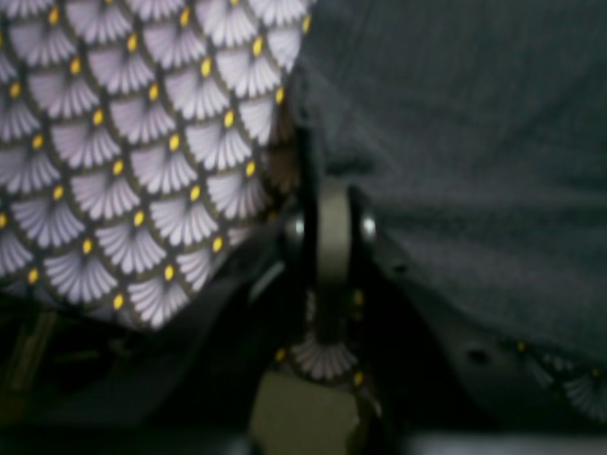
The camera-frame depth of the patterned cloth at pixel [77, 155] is 18.4 centimetres.
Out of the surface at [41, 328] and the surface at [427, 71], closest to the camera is the surface at [427, 71].
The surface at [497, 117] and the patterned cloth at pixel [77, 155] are 20.9 centimetres apart.
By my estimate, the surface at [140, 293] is 17.9 centimetres from the camera.
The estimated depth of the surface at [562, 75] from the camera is 19.5 centimetres.
